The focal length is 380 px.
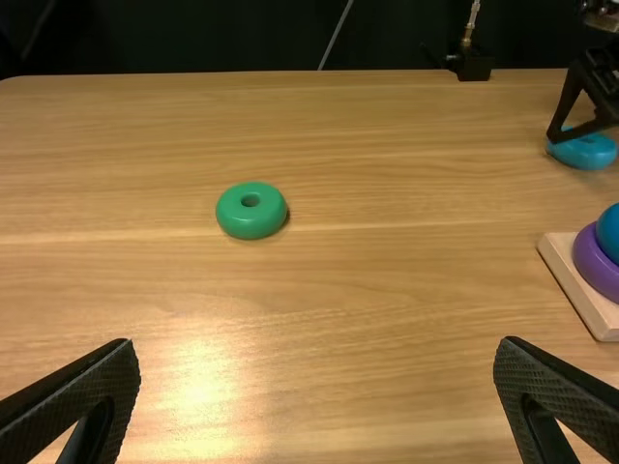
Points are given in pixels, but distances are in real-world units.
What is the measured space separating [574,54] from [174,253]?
2.305 feet

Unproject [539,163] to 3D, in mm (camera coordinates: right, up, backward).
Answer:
(235, 69, -390)

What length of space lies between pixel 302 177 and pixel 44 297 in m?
0.228

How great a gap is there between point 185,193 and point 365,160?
0.591 feet

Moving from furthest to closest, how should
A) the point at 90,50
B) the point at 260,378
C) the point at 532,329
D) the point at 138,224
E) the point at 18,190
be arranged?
the point at 90,50 → the point at 18,190 → the point at 138,224 → the point at 532,329 → the point at 260,378

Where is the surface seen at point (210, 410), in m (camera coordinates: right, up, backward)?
(-0.056, -0.098, -0.205)

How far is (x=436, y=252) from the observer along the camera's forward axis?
29.4 centimetres

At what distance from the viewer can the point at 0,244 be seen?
297mm

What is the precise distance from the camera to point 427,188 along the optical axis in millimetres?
355

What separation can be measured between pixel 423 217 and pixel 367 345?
136 mm

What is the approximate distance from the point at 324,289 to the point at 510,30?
555 millimetres

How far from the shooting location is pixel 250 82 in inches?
21.16

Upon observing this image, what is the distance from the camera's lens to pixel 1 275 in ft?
0.894

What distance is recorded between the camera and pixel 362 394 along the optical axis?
21.2 cm

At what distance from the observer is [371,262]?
0.287 meters

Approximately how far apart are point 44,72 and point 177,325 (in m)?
0.572

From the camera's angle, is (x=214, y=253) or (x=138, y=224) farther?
(x=138, y=224)

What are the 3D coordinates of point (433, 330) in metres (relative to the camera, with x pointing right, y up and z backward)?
(0.078, -0.065, -0.243)

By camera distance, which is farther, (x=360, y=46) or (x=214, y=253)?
(x=360, y=46)

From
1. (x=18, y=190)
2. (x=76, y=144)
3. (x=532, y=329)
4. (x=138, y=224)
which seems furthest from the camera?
(x=76, y=144)

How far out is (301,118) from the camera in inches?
18.04

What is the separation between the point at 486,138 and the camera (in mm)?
426

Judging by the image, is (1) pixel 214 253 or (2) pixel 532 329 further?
(1) pixel 214 253
